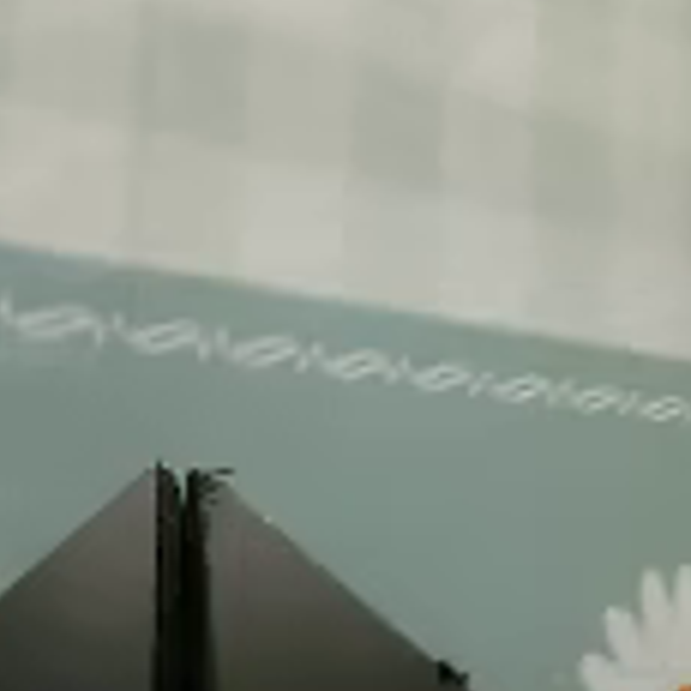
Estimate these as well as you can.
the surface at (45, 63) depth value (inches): 15.3
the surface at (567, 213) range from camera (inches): 19.8
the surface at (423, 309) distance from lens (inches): 18.2
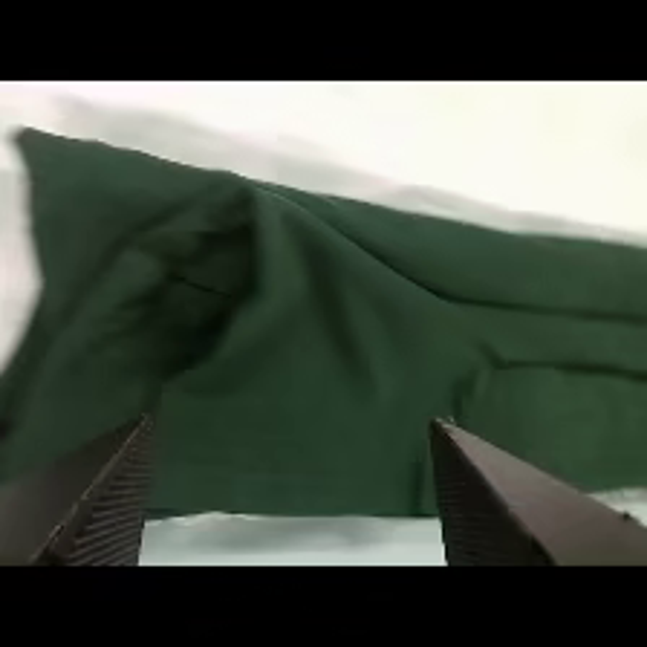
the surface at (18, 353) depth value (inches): 11.2
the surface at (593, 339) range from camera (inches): 15.5
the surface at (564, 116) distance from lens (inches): 15.7
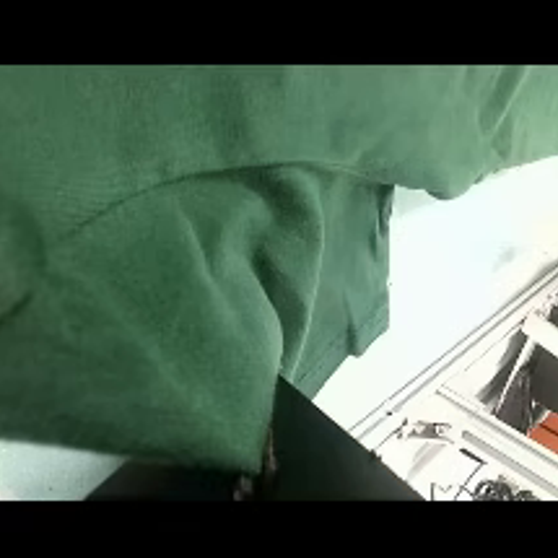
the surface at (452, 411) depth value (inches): 18.6
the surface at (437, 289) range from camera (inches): 13.7
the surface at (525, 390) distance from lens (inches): 25.4
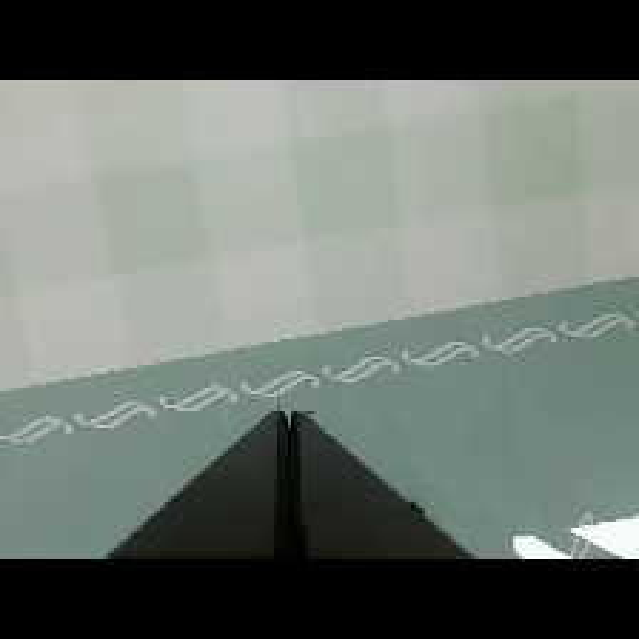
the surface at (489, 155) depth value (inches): 10.8
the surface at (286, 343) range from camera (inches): 11.2
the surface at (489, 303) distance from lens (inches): 11.3
